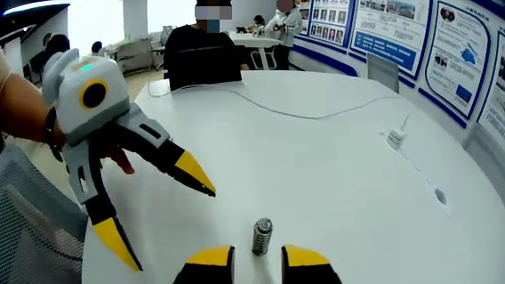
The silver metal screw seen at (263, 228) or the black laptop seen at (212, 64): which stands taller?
The black laptop

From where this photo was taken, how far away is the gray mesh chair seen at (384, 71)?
114.7 centimeters

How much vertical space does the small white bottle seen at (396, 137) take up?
4.1 centimeters

